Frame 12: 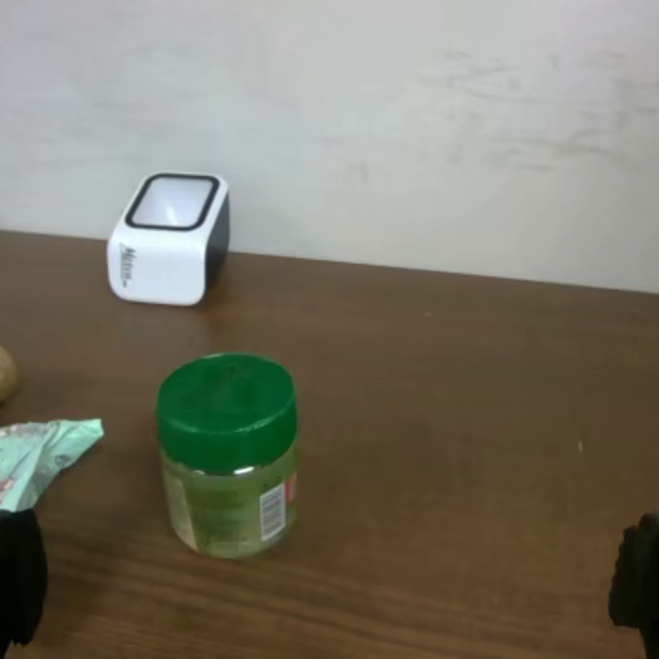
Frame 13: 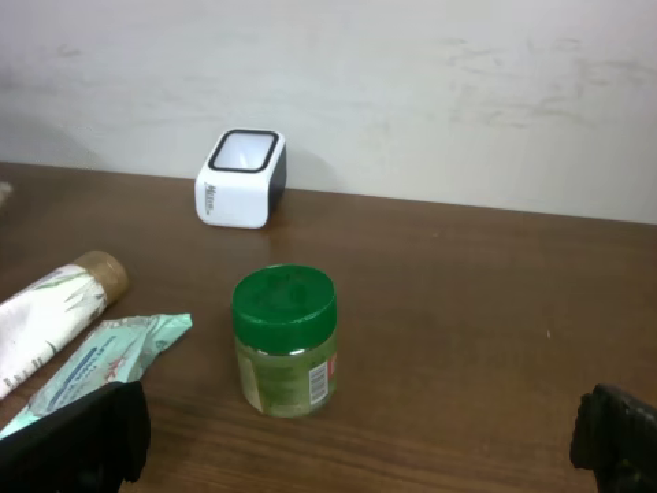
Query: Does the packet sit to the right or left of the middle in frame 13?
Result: Left.
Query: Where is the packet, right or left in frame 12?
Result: Left.
